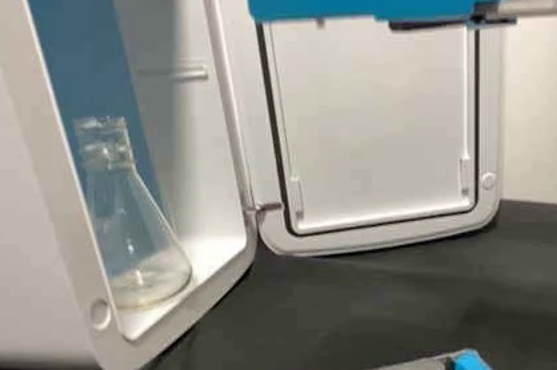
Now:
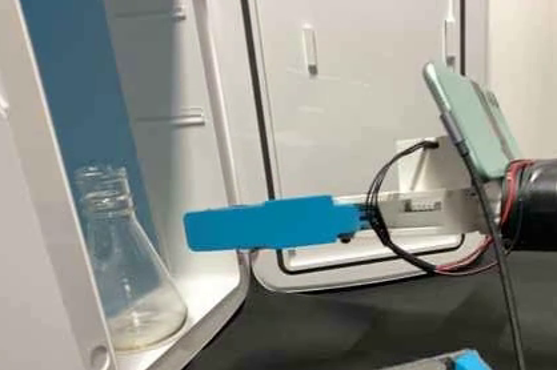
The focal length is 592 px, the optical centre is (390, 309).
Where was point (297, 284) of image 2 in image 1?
[306, 247]
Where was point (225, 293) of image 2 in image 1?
[232, 255]
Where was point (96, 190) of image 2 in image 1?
[95, 142]
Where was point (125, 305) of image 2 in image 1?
[129, 264]
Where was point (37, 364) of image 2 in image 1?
[36, 318]
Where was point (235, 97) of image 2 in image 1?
[239, 49]
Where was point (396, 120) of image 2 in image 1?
[407, 74]
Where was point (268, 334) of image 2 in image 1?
[275, 296]
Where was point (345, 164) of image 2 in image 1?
[354, 121]
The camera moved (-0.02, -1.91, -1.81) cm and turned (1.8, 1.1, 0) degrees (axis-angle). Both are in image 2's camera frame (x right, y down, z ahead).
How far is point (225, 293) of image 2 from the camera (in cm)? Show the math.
Match in image 1: (232, 255)
Lens distortion: small
With the camera's turn undone = (232, 255) rotated by (-1.8, -1.1, 0) degrees = (220, 273)
Shift in y = 273 - 293 = -20 px
Pixels from centre = 273 - 309 = -36 px
Depth = (focal length · move down - pixels from centre · move ahead) / shift = (592 · (-1.91) - (-36) · (-1.81)) / (-20) = (-1130.72 - 65.16) / (-20) = -1195.88 / (-20) = 59.8 cm
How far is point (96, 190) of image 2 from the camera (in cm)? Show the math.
Match in image 1: (95, 142)
Lens distortion: too large to triangulate
Estimated depth ≈ 47.0 cm
